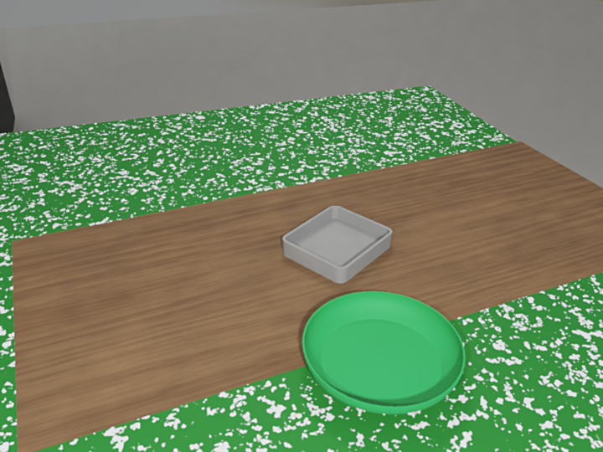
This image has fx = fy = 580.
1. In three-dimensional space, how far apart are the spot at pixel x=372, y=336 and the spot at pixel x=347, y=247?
5.1 inches.
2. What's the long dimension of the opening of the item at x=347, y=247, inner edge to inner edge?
3.4 inches.
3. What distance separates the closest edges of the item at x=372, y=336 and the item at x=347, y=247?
1.6 inches.
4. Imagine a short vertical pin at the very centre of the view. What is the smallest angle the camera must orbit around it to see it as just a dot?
57 deg.
